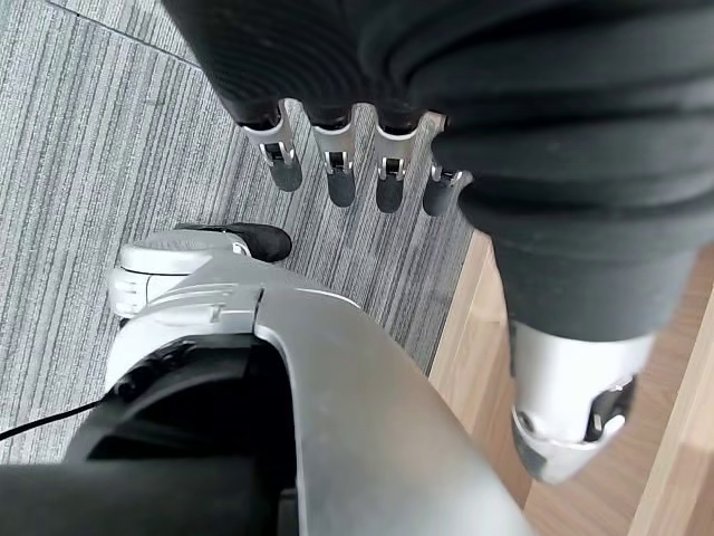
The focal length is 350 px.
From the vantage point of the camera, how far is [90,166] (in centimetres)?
50.7

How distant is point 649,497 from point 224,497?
53.9 cm

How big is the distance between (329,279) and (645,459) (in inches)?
20.32

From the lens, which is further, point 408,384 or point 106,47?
point 106,47

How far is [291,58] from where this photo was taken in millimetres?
66

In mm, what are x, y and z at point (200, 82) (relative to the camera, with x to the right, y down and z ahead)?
(-252, -315, 539)

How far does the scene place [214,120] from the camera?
21.80 inches

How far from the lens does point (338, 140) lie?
0.483 ft

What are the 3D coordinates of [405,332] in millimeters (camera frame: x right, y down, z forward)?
(87, 95, 742)

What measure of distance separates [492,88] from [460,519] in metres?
0.07

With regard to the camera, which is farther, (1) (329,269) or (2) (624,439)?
(1) (329,269)

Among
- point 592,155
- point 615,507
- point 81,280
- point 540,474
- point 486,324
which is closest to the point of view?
point 592,155

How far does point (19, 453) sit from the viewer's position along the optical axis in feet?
1.72

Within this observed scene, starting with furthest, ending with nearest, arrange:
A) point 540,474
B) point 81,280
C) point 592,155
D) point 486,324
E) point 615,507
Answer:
point 486,324
point 81,280
point 615,507
point 540,474
point 592,155

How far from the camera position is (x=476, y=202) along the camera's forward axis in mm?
62

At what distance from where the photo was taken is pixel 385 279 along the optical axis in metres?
0.70

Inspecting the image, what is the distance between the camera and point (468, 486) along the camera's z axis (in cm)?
7.3

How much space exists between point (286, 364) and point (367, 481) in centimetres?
3.9

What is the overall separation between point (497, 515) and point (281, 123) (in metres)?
0.13

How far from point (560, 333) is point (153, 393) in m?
0.09

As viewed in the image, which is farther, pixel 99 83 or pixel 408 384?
pixel 99 83

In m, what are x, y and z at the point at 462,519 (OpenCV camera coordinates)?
(0.018, 0.044, 0.066)

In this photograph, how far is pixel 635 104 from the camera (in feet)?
0.13
